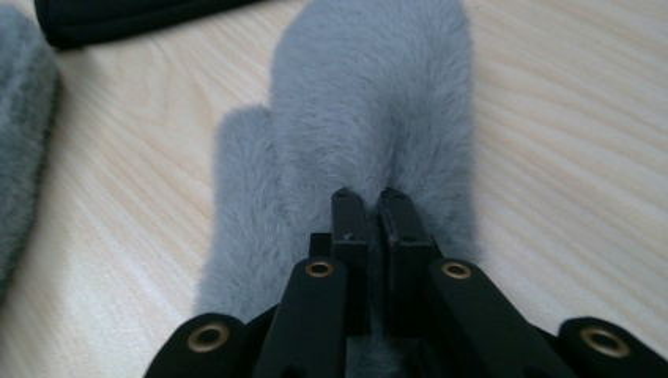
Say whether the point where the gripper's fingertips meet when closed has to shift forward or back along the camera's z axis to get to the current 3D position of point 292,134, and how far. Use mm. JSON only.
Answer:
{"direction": "forward", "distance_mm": 20}

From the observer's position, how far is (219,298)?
96 mm

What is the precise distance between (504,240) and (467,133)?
42mm

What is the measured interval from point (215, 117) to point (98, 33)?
3.18 inches

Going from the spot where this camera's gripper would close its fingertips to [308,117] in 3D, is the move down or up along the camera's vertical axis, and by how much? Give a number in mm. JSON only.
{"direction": "up", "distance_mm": 35}

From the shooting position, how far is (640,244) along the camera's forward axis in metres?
0.119

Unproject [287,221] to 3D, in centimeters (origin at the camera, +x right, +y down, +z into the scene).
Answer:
(-1.5, 1.0, 10.9)

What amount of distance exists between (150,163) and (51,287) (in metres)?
0.058

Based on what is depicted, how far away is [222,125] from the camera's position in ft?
0.497

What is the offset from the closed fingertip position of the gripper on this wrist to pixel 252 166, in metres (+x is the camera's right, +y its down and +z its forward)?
(-0.038, -0.015, 0.014)

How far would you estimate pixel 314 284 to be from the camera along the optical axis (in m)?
0.066

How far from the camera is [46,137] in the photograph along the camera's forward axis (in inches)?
6.03

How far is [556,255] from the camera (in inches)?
4.73

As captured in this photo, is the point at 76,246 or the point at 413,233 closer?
the point at 413,233

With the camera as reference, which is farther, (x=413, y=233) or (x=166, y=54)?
(x=166, y=54)

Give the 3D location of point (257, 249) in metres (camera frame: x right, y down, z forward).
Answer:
(-0.023, 0.018, 0.103)

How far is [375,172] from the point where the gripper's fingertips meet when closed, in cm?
1.3

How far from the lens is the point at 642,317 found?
4.32 inches

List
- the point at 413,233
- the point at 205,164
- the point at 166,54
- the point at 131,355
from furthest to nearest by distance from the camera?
1. the point at 166,54
2. the point at 205,164
3. the point at 131,355
4. the point at 413,233

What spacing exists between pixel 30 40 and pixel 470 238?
0.194 m

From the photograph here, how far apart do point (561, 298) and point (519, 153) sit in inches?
2.21

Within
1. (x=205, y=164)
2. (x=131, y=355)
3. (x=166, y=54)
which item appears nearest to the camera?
(x=131, y=355)

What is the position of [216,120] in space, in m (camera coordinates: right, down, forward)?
(-0.053, -0.031, 0.154)

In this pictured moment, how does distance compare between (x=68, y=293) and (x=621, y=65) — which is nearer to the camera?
(x=68, y=293)

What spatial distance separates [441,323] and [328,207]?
0.184 feet

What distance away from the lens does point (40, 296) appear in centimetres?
12.6

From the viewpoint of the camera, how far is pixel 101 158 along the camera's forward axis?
150 mm
